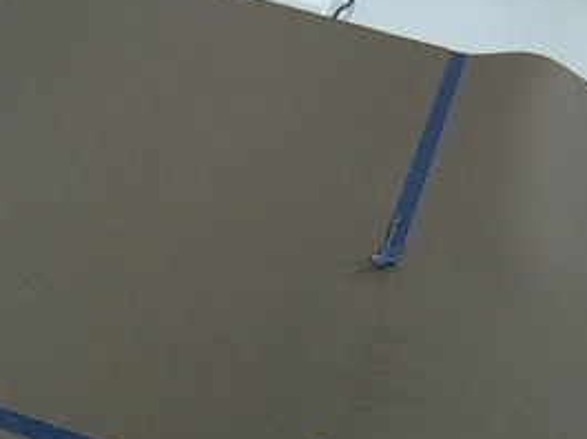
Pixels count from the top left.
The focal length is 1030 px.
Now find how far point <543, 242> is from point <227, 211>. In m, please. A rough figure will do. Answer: The distance is about 0.16 meters.
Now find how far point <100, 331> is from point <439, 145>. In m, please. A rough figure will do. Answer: The distance is about 0.25 meters.
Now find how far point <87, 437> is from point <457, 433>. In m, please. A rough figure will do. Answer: The distance is about 0.15 meters.
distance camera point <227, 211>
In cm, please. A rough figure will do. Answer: Somewhere near 51 centimeters.
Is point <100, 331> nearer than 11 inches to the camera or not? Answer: Nope.
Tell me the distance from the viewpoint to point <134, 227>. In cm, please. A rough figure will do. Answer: It's roughly 49 centimeters from the lens.
